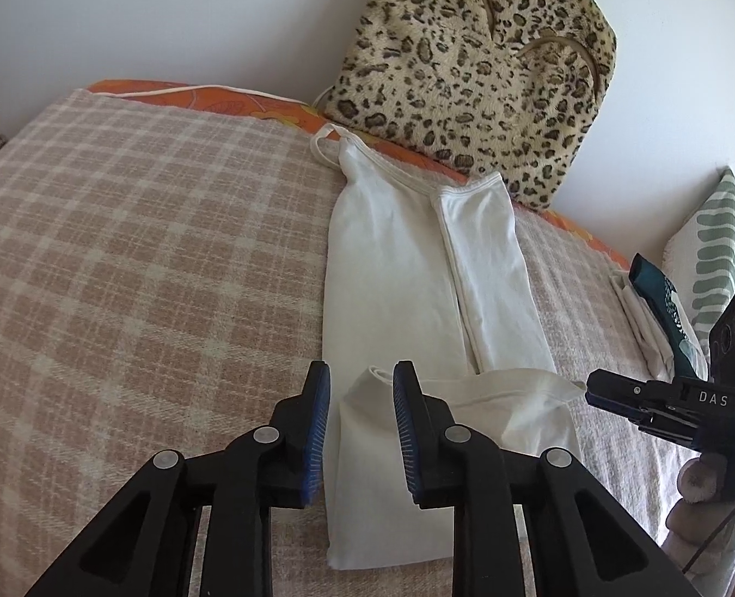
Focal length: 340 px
The z-distance from the camera to the point at [469, 157] is 397mm.
The point at [130, 104] appears at a camera distance of 257mm.
Comparing the point at [466, 415] with the point at [454, 342], the object at greater depth is the point at [454, 342].
The distance of the point at [130, 104] from the point at [623, 184] is about 859mm.
